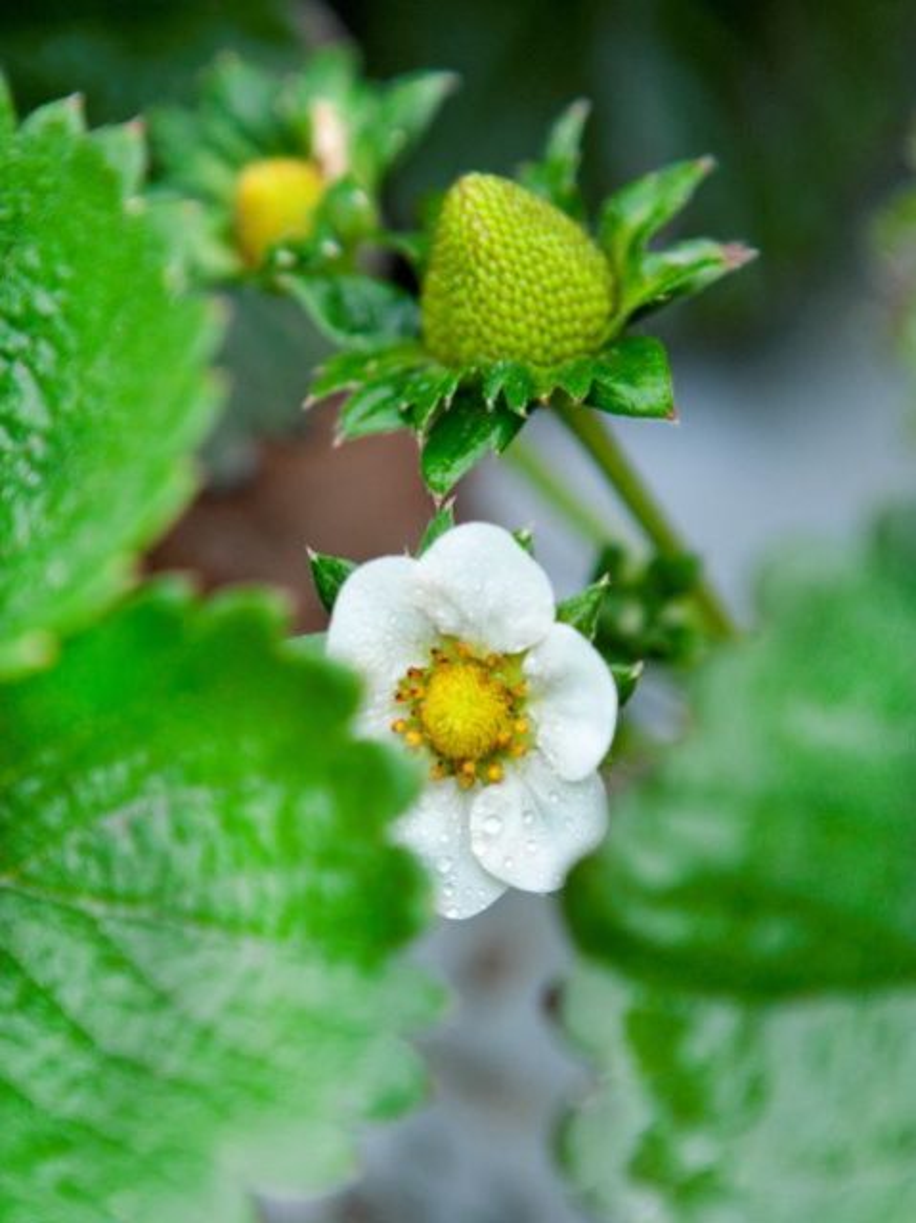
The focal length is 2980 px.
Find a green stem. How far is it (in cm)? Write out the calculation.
Position in the image: (641, 503)
Endpoints: (568, 406), (733, 635)
Span in the image = sqrt((733 - 568)^2 + (635 - 406)^2) = 282 px
Real span: about 2.3 cm
Depth = focal length * real span / span in the image = 2980 * 2.3 / 282 = 24.3 cm
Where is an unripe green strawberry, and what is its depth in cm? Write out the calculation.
Position in the image: (511, 279)
Endpoints: (440, 213), (591, 352)
Span in the image = sqrt((591 - 440)^2 + (352 - 213)^2) = 205 px
Real span: about 1.5 cm
Depth = focal length * real span / span in the image = 2980 * 1.5 / 205 = 21.8 cm
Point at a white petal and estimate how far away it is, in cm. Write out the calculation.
Position in the image: (379, 633)
Endpoints: (375, 734), (383, 557)
Span in the image = sqrt((383 - 375)^2 + (734 - 557)^2) = 177 px
Real span: about 1.3 cm
Depth = focal length * real span / span in the image = 2980 * 1.3 / 177 = 21.9 cm
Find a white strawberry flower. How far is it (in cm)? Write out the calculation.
Position in the image: (480, 709)
Endpoints: (431, 549), (538, 889)
Span in the image = sqrt((538 - 431)^2 + (889 - 549)^2) = 356 px
Real span: about 2.5 cm
Depth = focal length * real span / span in the image = 2980 * 2.5 / 356 = 20.9 cm
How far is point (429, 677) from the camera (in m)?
0.215
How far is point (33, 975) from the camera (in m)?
0.213
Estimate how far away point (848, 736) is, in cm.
20.2
